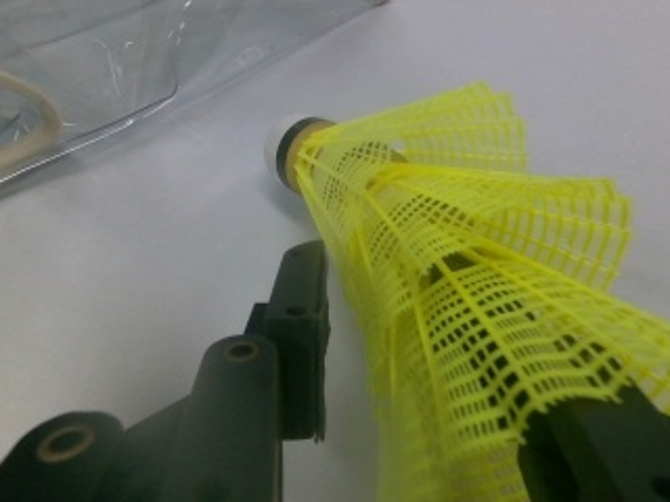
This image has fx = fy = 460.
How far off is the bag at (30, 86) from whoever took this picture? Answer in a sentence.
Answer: In this image, the depth of the bag at (30, 86) is roughly 163 millimetres.
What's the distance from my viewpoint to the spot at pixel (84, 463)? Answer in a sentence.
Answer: Seen from the camera, the spot at pixel (84, 463) lies at a depth of 54 millimetres.
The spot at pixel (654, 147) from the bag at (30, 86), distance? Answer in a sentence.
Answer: The real-world distance between the spot at pixel (654, 147) and the bag at (30, 86) is approximately 226 millimetres.
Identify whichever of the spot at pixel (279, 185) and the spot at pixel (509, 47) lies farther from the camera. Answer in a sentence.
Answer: In terms of distance to the camera, between the spot at pixel (279, 185) and the spot at pixel (509, 47) the larger belongs to the spot at pixel (509, 47).
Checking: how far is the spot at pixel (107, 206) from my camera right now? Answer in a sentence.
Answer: Looking through the camera, the spot at pixel (107, 206) is about 171 millimetres away.
